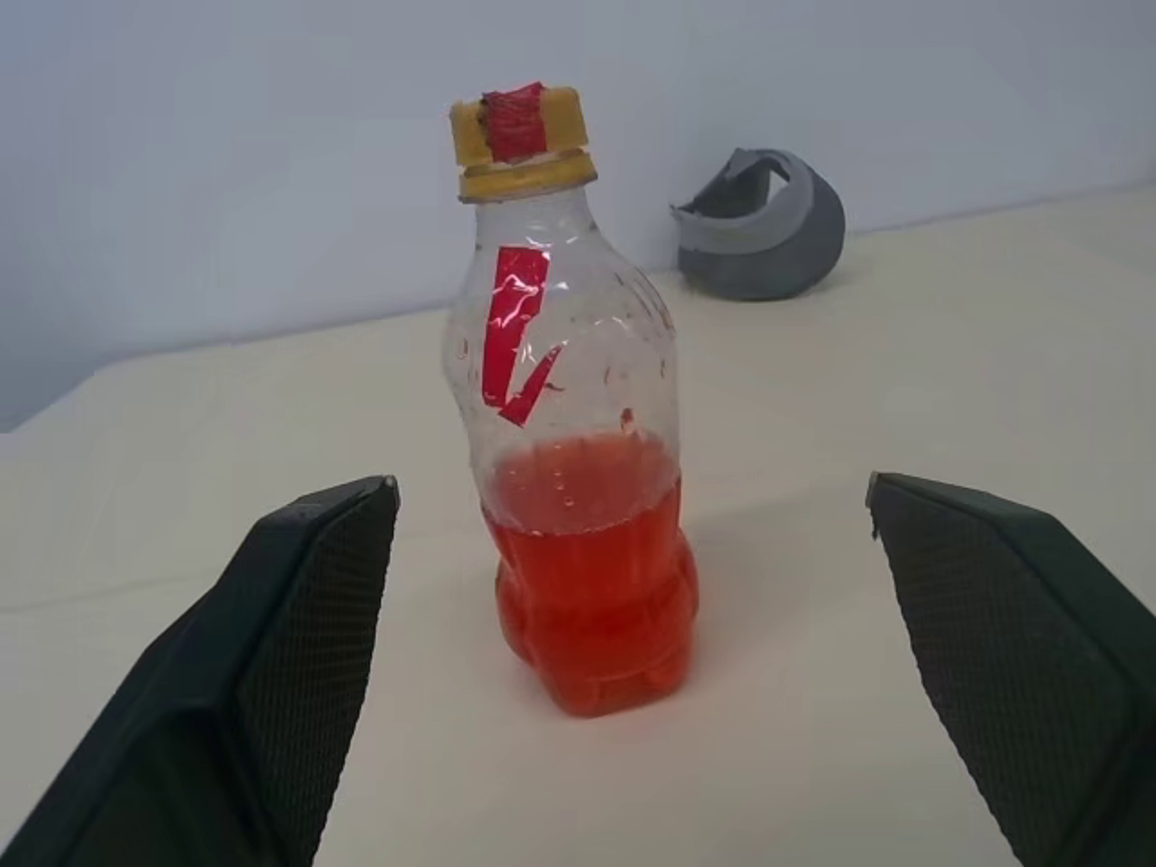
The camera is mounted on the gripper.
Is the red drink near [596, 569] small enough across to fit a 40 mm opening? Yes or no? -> no
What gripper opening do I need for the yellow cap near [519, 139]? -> I'd put it at 29 mm.
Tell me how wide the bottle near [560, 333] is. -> About 56 mm.
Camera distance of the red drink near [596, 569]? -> About 188 mm from the camera.
